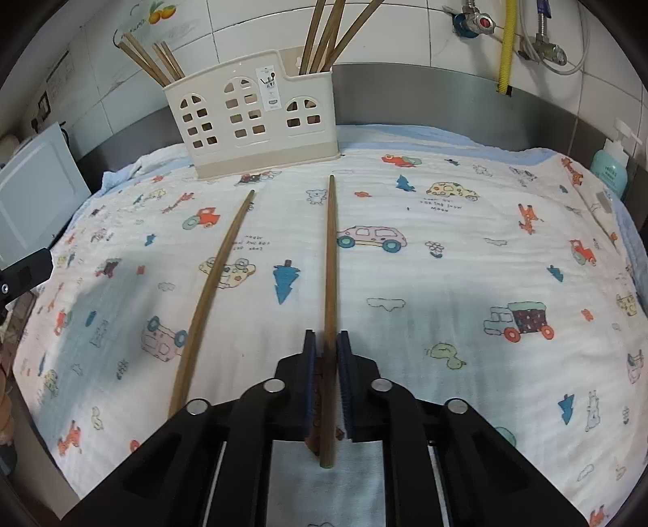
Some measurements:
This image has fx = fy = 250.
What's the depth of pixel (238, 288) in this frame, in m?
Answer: 0.160 metres
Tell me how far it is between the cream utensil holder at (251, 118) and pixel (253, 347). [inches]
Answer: 9.2 inches
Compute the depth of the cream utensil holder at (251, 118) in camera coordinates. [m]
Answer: 0.225 metres
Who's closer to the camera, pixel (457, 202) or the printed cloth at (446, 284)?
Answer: the printed cloth at (446, 284)
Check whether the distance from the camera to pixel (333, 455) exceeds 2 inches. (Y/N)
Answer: Y
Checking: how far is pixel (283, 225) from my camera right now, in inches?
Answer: 7.8 inches
